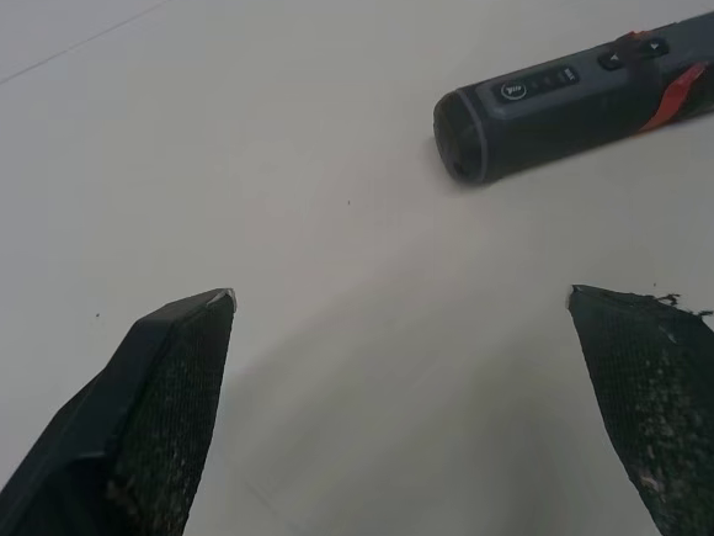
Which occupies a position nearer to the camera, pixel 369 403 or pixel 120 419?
pixel 120 419

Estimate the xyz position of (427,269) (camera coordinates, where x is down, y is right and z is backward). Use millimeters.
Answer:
(0, 23, -159)

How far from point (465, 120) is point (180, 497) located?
12.8 cm

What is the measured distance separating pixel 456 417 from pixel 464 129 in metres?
0.09

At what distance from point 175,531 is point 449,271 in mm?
110

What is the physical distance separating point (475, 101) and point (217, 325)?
0.11 meters

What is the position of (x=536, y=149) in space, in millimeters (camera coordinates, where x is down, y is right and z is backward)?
(-39, 59, -158)

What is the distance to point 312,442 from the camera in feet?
0.43

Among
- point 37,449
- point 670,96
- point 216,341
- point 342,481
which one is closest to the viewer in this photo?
point 37,449

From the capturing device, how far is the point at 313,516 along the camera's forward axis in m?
0.12

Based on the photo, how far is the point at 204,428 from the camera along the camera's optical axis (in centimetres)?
8.4

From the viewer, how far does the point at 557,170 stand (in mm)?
177

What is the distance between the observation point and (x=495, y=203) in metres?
0.17

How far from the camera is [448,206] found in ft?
0.56

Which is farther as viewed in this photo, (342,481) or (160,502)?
(342,481)

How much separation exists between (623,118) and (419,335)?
0.10 m

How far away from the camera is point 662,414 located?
7.0cm

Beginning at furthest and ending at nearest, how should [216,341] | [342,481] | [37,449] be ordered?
1. [342,481]
2. [216,341]
3. [37,449]

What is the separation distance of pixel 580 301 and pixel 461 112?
0.08 m

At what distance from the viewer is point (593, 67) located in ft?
0.51

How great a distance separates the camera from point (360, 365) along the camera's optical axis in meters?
0.14

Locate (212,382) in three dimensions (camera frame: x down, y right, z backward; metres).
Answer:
(0.021, -0.027, -0.089)

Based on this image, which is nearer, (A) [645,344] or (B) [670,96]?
(A) [645,344]
